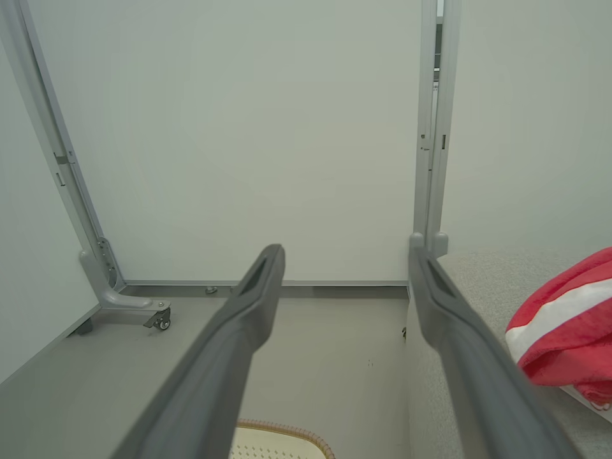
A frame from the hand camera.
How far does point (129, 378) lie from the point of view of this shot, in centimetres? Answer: 79.2 cm
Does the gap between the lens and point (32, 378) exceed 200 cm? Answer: No
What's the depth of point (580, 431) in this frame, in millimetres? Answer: 215 mm
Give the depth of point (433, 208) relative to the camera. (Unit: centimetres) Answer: 80.3 cm
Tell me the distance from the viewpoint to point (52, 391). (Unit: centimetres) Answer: 78.2 cm
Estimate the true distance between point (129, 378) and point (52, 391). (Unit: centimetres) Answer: 18.4 cm
